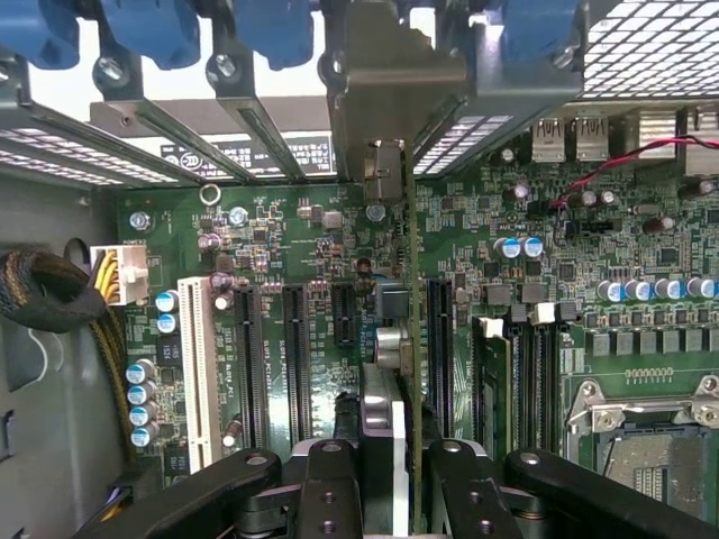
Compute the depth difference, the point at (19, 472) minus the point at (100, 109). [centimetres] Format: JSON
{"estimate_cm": 5.0}
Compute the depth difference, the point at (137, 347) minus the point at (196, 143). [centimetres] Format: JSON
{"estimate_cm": 7.0}
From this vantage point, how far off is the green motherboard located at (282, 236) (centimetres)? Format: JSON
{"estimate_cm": 18.9}
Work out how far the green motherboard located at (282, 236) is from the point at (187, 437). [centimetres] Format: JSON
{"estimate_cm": 9.7}
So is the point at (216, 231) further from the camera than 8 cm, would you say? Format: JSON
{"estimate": true}
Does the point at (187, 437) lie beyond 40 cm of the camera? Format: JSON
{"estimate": false}
